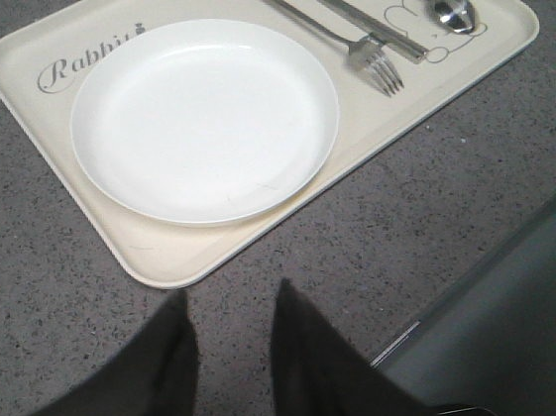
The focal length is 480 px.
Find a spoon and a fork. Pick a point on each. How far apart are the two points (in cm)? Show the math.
Spoon: pixel (462, 22), depth ≈ 39.6 cm
Fork: pixel (368, 56), depth ≈ 36.3 cm
Difference across the image ≈ 9.3 cm
Depth difference = 39.6 - 36.3 = 3.3 cm
Straight-line distance = √(difference across the image² + depth difference²) = √(9.3² + 3.3²) = 9.9 cm
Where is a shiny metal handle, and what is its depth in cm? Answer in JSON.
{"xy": [402, 45], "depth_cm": 38.7}
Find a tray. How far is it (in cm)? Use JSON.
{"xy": [37, 66], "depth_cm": 38.8}
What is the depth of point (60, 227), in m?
0.32
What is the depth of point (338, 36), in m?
0.39
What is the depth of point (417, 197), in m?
0.32
